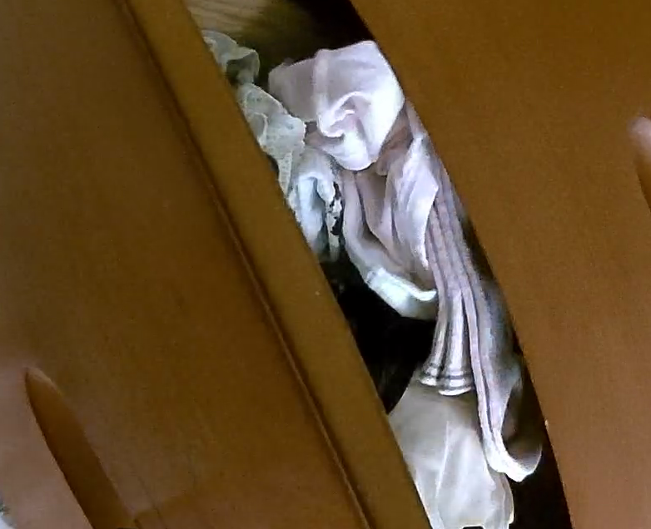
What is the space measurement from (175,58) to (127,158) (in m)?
0.020

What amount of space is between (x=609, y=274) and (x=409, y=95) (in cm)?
9.4

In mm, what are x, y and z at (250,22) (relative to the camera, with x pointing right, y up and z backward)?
(-33, 118, -223)

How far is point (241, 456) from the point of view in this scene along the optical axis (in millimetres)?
88

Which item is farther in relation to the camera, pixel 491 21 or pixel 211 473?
pixel 491 21

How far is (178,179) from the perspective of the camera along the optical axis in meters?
0.084

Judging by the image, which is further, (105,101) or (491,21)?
(491,21)

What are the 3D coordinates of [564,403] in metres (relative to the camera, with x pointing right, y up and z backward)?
(0.090, -0.047, -0.171)

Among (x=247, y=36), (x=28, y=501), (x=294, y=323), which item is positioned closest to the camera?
(x=294, y=323)

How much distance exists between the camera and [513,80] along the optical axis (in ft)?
0.537

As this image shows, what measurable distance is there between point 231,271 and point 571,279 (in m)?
0.131

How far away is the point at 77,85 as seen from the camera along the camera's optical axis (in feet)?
0.305

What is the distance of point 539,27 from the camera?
0.155m

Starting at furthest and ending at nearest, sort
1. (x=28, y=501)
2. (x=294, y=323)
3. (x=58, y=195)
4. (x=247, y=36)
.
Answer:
(x=247, y=36)
(x=28, y=501)
(x=58, y=195)
(x=294, y=323)

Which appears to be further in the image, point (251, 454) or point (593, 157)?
point (593, 157)

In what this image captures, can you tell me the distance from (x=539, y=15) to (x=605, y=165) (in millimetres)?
57

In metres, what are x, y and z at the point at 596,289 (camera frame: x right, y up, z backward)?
(0.094, -0.004, -0.161)

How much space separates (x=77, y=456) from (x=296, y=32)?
0.223m

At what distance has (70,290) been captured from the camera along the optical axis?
105mm

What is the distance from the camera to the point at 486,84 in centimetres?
16.8

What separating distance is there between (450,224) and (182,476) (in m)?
0.131

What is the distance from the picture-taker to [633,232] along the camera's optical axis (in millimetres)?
152

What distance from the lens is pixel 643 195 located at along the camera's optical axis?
149 millimetres
